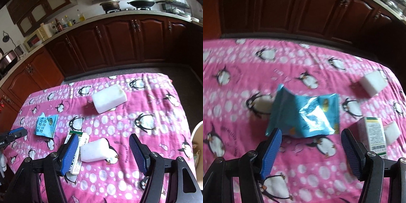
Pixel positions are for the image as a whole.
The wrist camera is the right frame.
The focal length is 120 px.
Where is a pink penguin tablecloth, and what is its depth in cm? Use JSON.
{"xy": [216, 95], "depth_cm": 18.1}
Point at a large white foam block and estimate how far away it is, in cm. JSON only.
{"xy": [372, 83], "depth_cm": 27.5}
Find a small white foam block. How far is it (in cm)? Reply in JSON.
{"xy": [393, 132], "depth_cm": 21.9}
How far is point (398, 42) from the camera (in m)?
1.05
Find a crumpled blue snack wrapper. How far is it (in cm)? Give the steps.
Location: (305, 117)
Edge pixels: (301, 137), (304, 95)
Span in the image = √((304 − 301)² + (137 − 95)²) = 42 px
Physical span ≈ 6.3 cm
Depth = focal length × physical span / span in the image = 120 × 6.3 / 42 = 18.0 cm
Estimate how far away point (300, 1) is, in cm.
78.2
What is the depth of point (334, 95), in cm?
21.5
